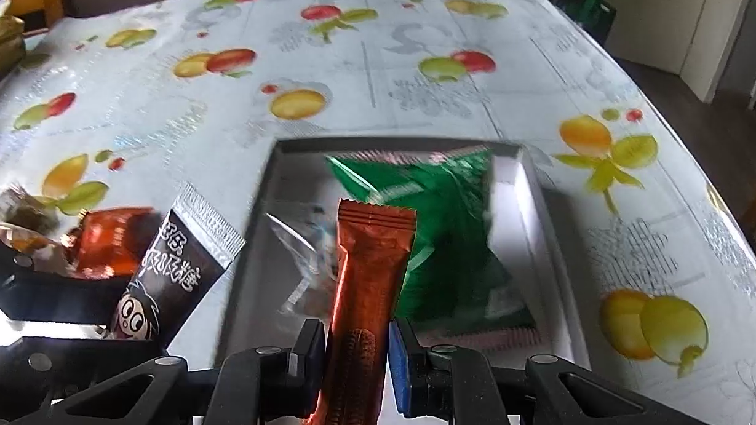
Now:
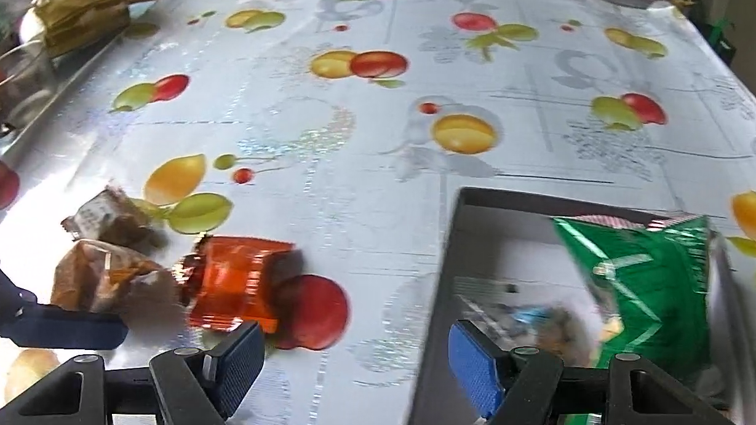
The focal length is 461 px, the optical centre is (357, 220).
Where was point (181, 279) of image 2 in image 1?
[66, 245]
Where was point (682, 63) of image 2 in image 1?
[521, 19]
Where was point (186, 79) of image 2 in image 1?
[73, 96]
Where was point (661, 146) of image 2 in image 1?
[487, 90]
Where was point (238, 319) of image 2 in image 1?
[109, 267]
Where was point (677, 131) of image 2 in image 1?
[506, 75]
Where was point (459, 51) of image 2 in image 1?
[303, 38]
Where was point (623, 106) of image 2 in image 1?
[451, 62]
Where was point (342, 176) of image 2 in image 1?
[194, 152]
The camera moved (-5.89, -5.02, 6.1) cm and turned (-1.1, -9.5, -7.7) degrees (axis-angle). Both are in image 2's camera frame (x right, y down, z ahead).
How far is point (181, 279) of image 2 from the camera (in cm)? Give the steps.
Same point in image 1: (66, 245)
Lens distortion: too large to triangulate
Depth by eye: about 27.4 cm
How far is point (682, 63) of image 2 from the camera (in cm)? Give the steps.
Same point in image 1: (521, 19)
Lens distortion: too large to triangulate
Depth by eye: about 44.2 cm
